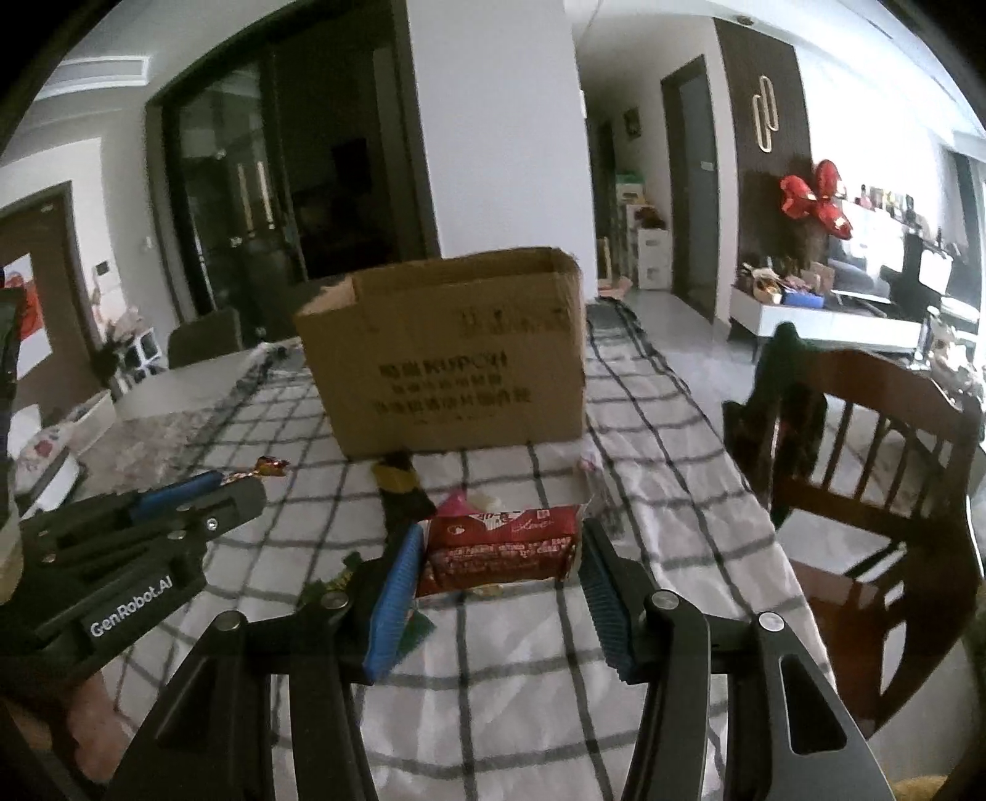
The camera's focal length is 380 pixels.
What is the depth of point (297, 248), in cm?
141.2
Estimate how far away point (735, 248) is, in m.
1.874
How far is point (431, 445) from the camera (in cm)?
33.6
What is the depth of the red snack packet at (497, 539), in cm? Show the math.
Real size ~ 2.2 cm
Edge pixels: (495, 512), (501, 583)
Apparent size = sqrt((501 - 495)**2 + (583 - 512)**2) = 71 px
Depth = focal length * real size / apparent size = 380 * 2.2 / 71 = 11.8 cm
